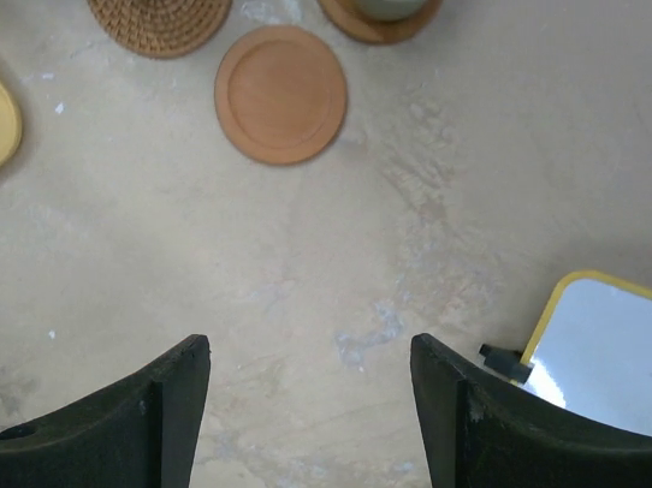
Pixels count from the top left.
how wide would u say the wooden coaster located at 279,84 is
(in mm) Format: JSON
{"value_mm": 88}
